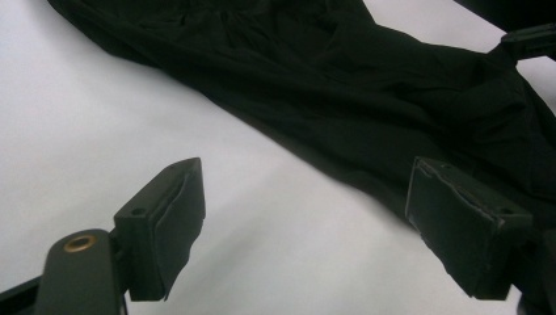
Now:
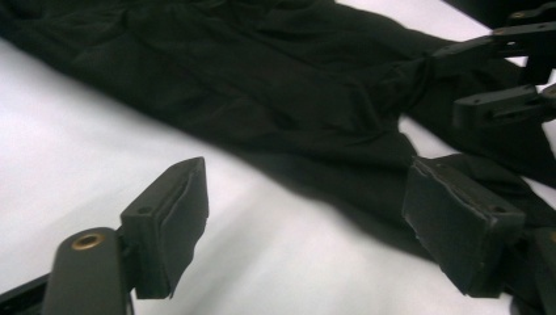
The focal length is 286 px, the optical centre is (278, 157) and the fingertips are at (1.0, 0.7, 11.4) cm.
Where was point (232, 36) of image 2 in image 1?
[267, 45]
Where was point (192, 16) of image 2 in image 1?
[236, 24]
